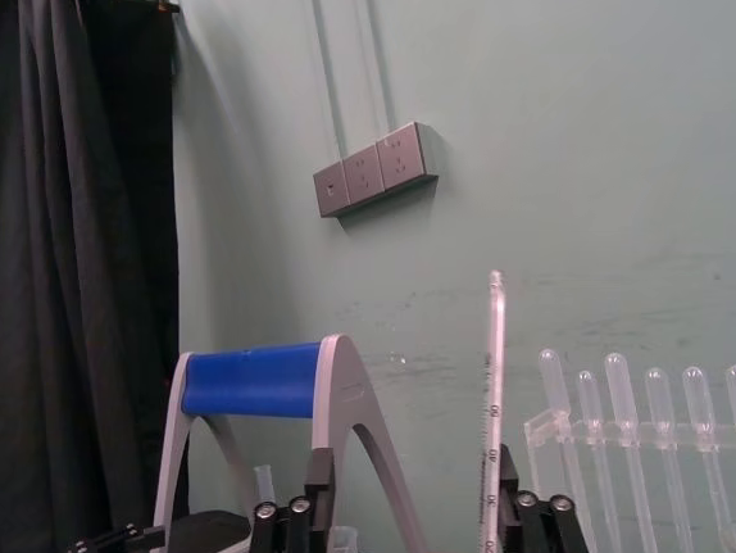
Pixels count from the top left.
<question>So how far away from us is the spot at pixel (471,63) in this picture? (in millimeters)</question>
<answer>761 millimeters</answer>
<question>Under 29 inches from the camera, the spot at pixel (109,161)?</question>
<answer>no</answer>
